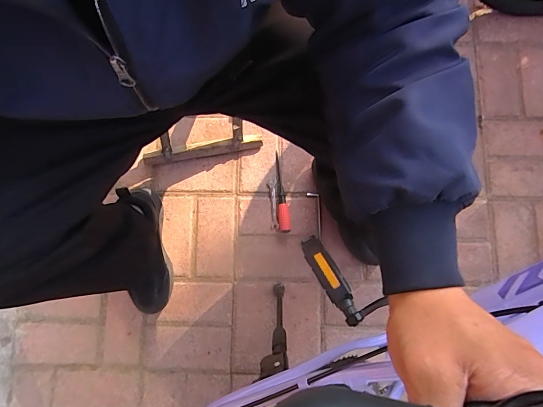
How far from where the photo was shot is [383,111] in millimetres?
260

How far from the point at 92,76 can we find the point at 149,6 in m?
0.07

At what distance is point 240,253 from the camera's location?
0.83 meters

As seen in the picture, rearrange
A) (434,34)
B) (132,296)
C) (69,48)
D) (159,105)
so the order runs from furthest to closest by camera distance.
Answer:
(132,296)
(159,105)
(434,34)
(69,48)

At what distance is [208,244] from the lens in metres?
0.84

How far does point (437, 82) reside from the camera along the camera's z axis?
0.853 feet

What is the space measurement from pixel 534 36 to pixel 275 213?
0.78 meters

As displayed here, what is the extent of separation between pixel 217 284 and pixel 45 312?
40.0 cm

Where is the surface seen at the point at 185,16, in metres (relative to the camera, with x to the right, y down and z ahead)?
(-0.057, -0.124, 0.236)

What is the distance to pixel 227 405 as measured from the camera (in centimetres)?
54.4

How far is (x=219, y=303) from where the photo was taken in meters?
0.82

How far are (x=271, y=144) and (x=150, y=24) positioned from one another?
0.64 metres

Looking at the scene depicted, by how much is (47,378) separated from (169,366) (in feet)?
0.90

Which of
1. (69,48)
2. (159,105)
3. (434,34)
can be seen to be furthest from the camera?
(159,105)

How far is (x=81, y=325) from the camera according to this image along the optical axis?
821 mm

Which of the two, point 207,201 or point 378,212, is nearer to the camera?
point 378,212

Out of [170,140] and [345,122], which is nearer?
[345,122]

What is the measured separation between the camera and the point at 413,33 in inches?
10.07

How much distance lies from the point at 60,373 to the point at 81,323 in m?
0.11

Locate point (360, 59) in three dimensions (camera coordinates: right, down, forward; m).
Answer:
(0.067, -0.108, 0.268)

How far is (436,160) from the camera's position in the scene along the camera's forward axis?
24.2cm

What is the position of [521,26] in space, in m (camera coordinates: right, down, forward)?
(0.618, -0.439, 0.880)

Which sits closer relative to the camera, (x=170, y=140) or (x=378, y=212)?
(x=378, y=212)
